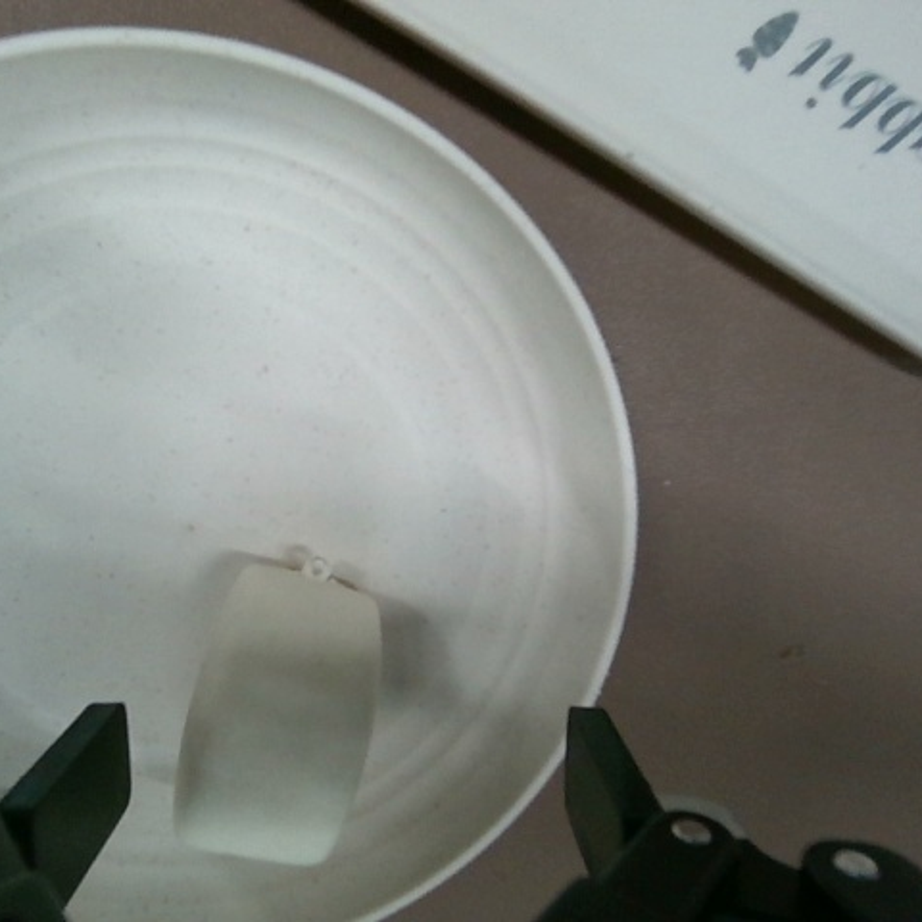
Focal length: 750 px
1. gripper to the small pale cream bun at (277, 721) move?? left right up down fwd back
1.2 centimetres left, 1.5 centimetres up, 1.9 centimetres back
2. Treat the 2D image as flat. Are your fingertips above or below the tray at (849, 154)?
below
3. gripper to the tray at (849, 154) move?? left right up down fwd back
11.9 centimetres right, 13.6 centimetres up, 2.4 centimetres forward
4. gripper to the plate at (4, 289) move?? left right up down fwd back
7.3 centimetres left, 10.1 centimetres up, 0.3 centimetres forward
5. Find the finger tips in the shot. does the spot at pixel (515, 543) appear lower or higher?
higher
